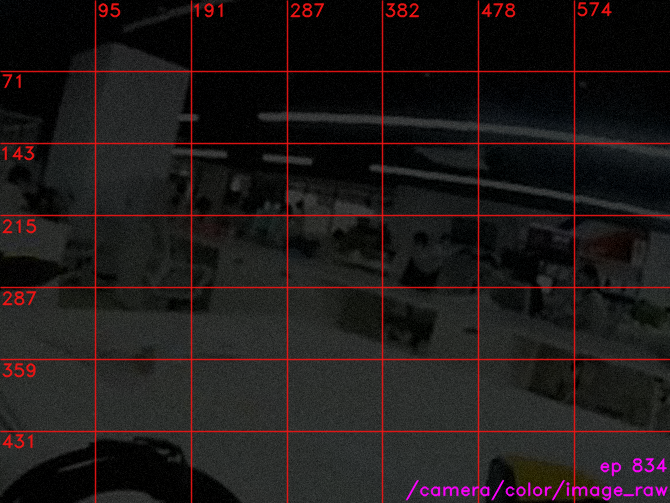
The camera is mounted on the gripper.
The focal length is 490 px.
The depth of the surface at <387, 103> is 4.98 m.
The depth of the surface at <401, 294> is 2.80 m.
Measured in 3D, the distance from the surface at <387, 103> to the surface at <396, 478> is 4.89 m.
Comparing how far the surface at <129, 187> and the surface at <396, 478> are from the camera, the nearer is the surface at <396, 478>.
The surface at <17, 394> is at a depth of 0.38 m.
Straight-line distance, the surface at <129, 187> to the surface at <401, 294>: 2.98 m.
